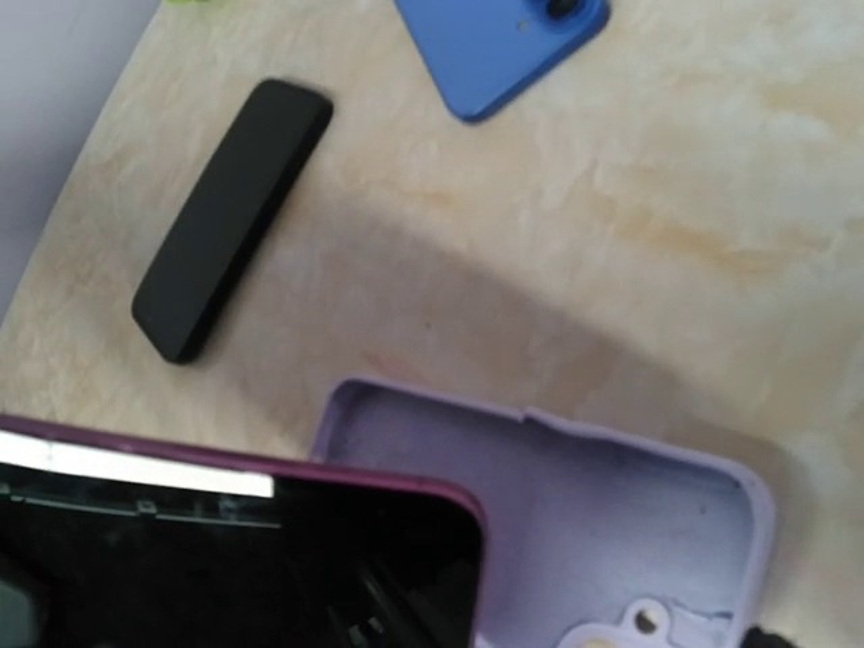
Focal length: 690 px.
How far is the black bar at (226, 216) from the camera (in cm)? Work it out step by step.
Physical size ~ 14.6 cm
Edge pixels: (154, 346), (300, 85)
Apparent size = sqrt((300 - 154)**2 + (346 - 85)**2) = 299 px
Distance = focal length * physical size / apparent size = 690 * 14.6 / 299 = 33.7 cm
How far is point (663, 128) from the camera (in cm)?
20.0
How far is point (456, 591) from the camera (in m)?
0.13
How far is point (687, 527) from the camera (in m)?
0.16
